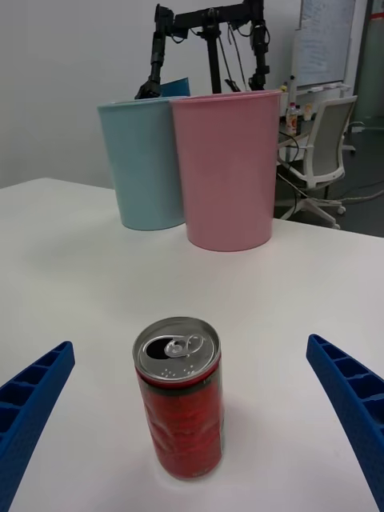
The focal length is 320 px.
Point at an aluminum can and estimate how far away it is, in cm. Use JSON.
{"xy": [179, 397], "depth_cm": 17.0}
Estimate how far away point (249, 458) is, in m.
0.223
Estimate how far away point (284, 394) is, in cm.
26.7
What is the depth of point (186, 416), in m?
0.178
